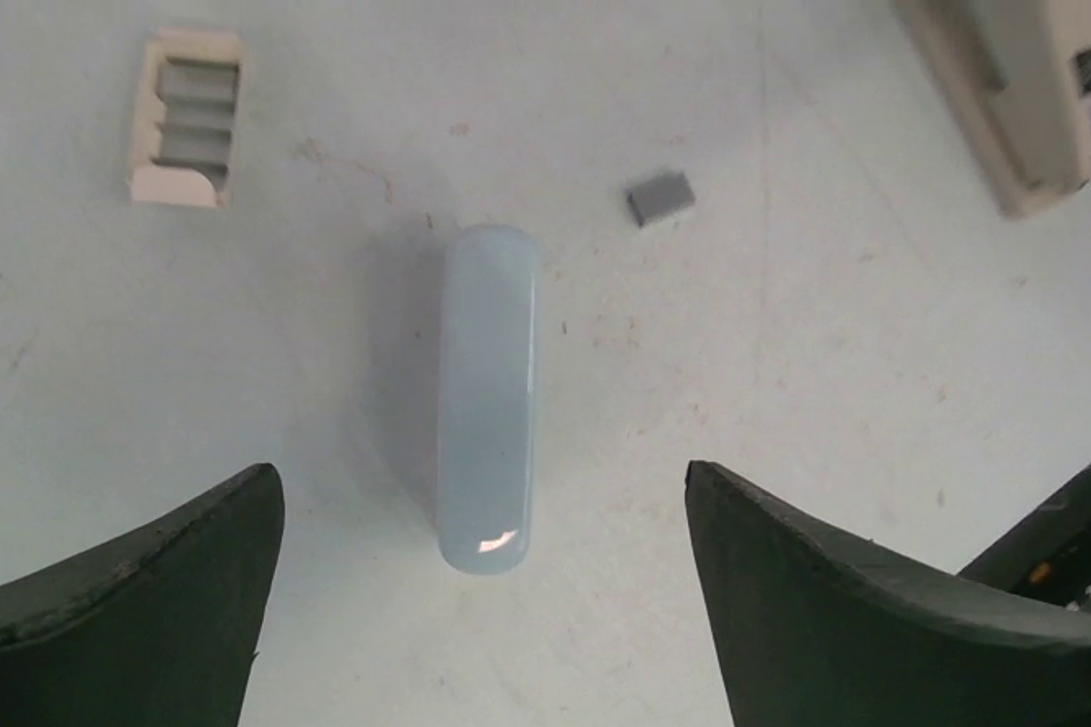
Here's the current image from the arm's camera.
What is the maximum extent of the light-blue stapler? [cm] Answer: 10.3 centimetres
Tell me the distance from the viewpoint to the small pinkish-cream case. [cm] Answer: 25.2 centimetres
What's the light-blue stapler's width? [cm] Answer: 2.8 centimetres
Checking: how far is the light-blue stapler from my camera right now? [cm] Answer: 20.5 centimetres
